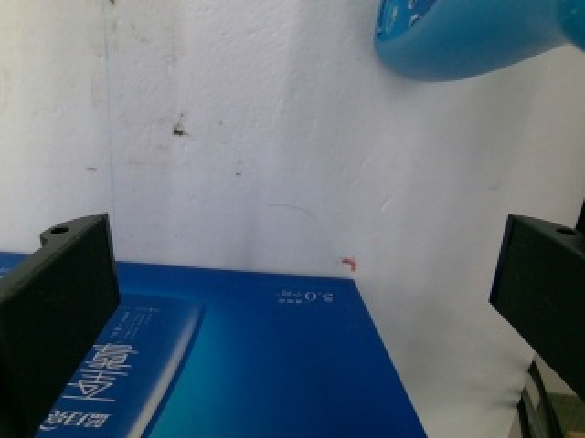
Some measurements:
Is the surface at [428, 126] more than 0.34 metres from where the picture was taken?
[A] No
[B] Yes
[A] No
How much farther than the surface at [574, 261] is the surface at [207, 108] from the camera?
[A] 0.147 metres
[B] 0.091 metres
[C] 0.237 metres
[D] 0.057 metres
[A] 0.147 metres
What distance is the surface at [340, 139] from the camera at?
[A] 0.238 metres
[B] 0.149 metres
[A] 0.238 metres
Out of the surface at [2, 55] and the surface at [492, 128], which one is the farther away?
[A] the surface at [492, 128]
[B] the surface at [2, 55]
[A] the surface at [492, 128]
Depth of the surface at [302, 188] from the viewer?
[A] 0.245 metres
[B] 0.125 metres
[A] 0.245 metres
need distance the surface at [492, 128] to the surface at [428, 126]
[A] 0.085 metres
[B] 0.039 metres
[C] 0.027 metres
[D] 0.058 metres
[B] 0.039 metres
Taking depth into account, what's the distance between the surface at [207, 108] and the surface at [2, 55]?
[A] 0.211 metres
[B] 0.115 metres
[B] 0.115 metres
